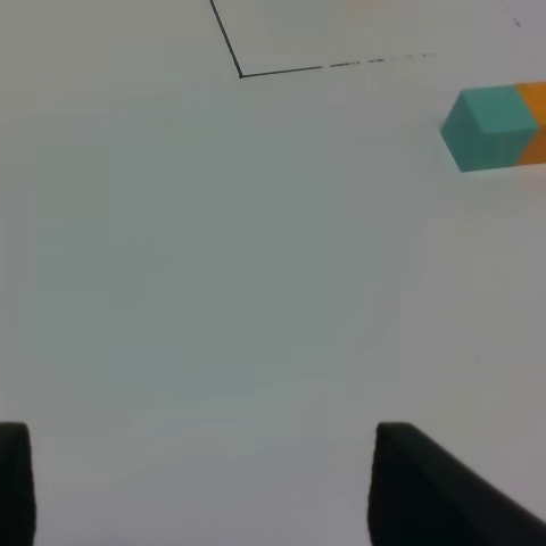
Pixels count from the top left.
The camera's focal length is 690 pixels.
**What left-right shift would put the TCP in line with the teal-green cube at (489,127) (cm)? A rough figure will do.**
right by 20 cm

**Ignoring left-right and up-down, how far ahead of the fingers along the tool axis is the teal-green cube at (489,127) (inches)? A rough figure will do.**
14 in

